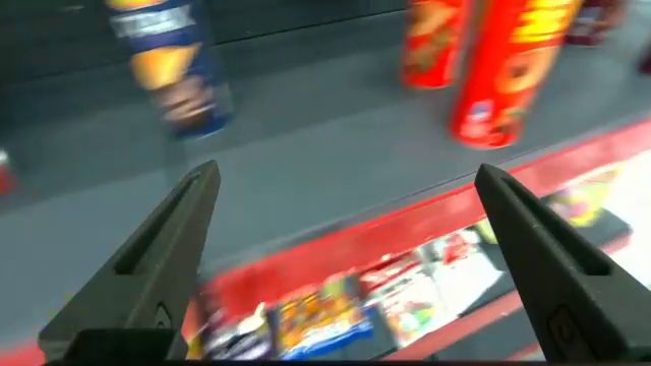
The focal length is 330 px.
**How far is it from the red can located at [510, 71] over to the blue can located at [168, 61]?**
307 millimeters

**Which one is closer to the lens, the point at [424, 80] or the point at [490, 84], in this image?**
the point at [490, 84]

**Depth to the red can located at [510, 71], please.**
283 millimeters

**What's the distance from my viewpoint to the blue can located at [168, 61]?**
313 millimeters

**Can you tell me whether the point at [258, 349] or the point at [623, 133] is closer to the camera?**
the point at [623, 133]

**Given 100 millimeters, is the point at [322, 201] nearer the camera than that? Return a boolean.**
false

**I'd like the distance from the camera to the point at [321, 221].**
279 millimeters

